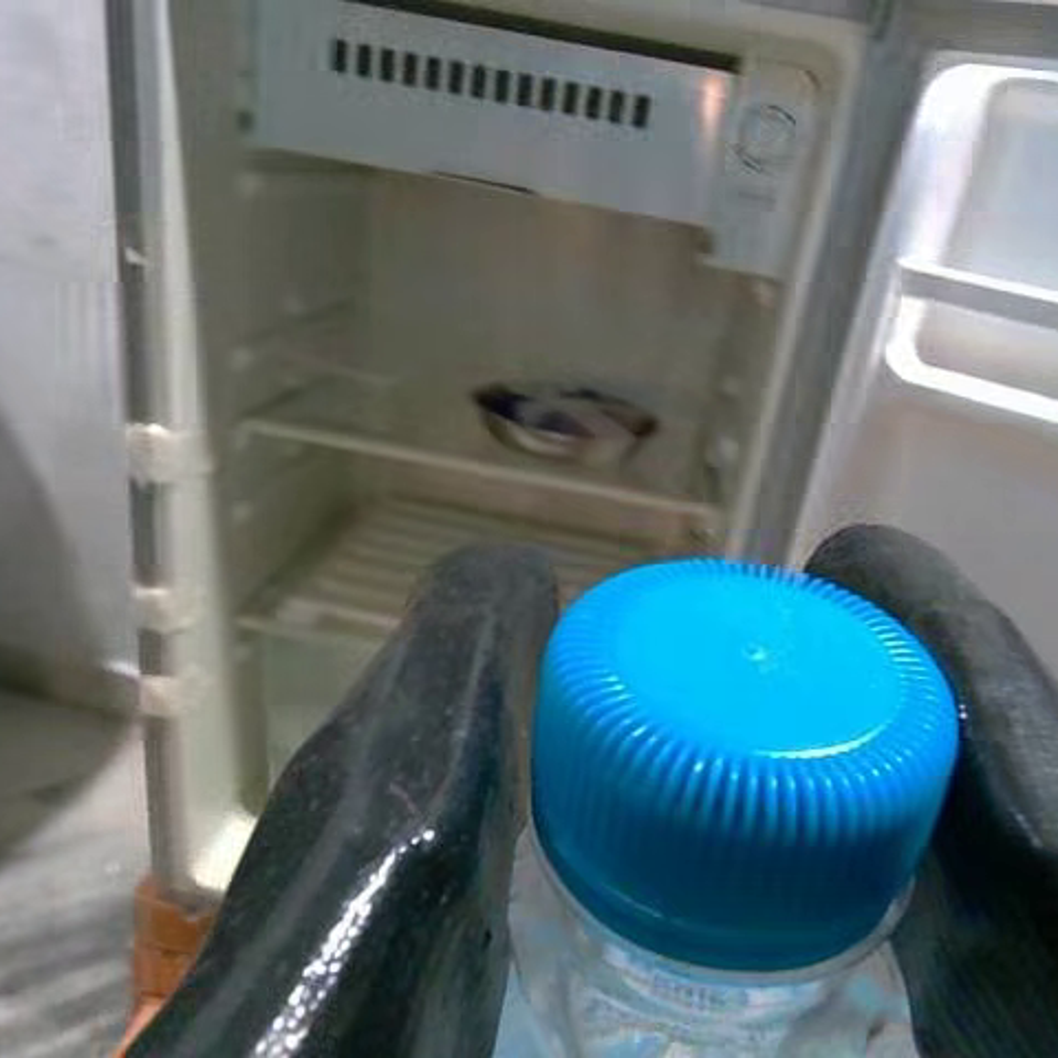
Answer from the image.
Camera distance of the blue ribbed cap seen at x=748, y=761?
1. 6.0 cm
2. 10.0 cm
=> 1.
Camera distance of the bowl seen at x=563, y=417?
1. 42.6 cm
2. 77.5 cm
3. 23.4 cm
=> 2.
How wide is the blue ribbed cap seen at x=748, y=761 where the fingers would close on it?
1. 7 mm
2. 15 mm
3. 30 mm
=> 3.
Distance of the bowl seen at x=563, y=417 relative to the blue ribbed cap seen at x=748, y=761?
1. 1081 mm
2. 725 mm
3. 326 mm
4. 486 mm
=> 2.
